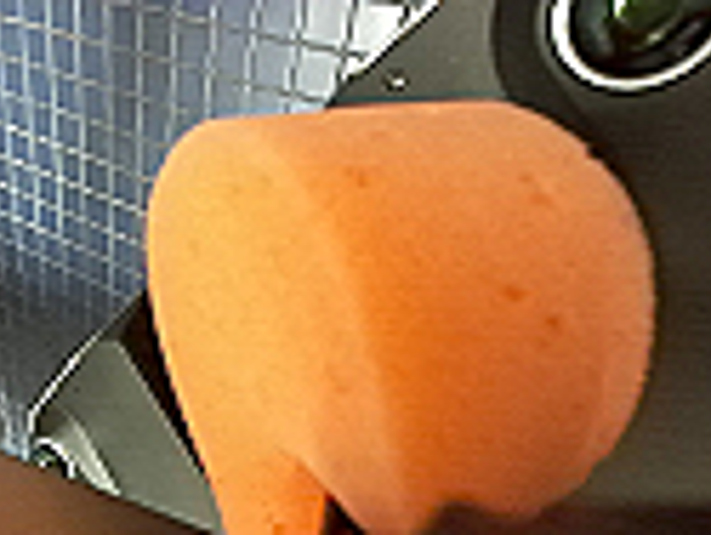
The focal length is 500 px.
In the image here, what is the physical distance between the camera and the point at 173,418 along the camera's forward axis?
374 millimetres

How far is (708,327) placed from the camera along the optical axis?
0.671 ft

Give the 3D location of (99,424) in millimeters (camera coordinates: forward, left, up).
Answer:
(415, 226, -139)

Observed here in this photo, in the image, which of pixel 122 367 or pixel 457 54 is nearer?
pixel 457 54

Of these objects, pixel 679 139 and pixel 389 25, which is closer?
pixel 679 139

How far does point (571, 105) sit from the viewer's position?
0.199 m

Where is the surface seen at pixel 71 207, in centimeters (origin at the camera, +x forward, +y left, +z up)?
(72.8, 44.2, 9.3)

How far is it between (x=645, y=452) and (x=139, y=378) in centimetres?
32.5

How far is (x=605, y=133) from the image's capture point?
0.197 m

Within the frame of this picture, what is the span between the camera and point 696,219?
0.641 ft

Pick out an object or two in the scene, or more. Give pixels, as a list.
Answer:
- orange sponge (406, 287)

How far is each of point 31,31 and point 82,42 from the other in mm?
97

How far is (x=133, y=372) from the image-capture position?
37.2cm

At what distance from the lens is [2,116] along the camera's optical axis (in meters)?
0.714

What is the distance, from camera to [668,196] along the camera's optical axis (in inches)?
7.73

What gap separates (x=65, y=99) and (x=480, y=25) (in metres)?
0.650

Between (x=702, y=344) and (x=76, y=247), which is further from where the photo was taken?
(x=76, y=247)

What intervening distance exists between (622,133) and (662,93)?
0.017 metres
